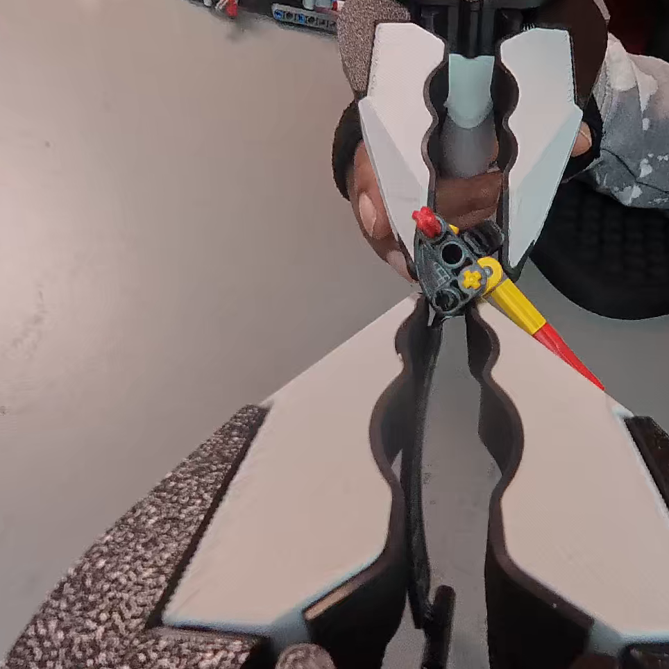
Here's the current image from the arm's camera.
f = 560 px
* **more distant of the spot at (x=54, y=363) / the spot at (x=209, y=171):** The spot at (x=209, y=171)
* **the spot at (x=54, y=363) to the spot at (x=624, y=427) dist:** 19.8 cm
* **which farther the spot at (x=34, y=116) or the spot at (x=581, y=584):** The spot at (x=34, y=116)
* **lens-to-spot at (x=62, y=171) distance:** 28.7 cm
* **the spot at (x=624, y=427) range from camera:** 8.4 cm
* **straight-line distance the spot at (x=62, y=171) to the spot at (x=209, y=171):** 6.4 cm
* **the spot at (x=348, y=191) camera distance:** 23.3 cm
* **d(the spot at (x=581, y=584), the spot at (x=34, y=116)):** 32.5 cm
